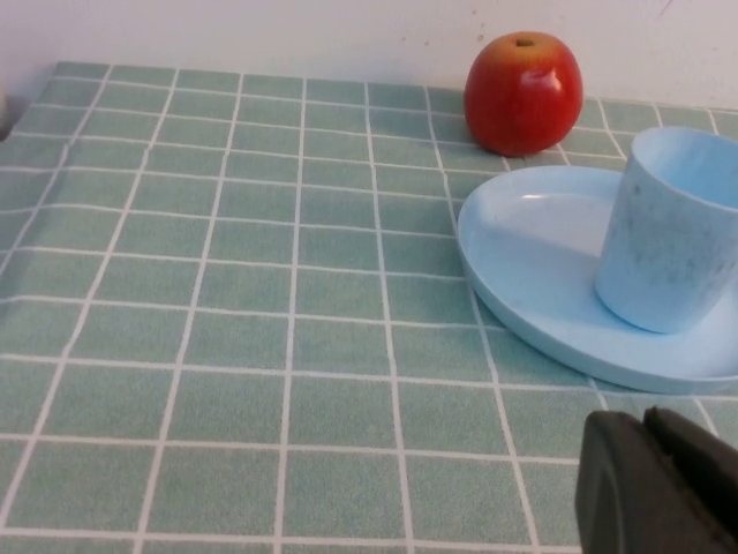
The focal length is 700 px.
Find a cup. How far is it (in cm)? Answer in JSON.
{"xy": [675, 230], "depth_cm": 31.8}
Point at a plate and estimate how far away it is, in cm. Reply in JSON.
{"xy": [531, 249], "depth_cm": 41.4}
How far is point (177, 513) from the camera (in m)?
0.26
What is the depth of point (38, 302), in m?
0.34
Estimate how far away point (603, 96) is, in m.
0.60
